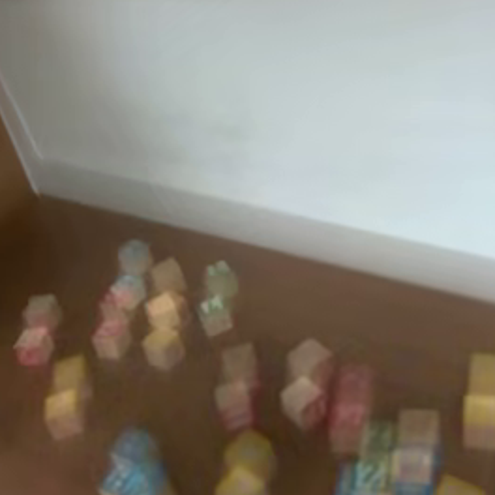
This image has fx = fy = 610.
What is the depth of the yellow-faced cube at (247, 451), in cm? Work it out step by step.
Actual size ≈ 4.5 cm
Endpoints: (229, 445), (275, 462)
Apparent size = √((275 - 229)² + (462 - 445)²) = 49 px
Distance = focal length × actual size / apparent size = 610 × 4.5 / 49 = 56.0 cm
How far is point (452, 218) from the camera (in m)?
0.657
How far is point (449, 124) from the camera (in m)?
0.607
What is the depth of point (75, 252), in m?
0.918
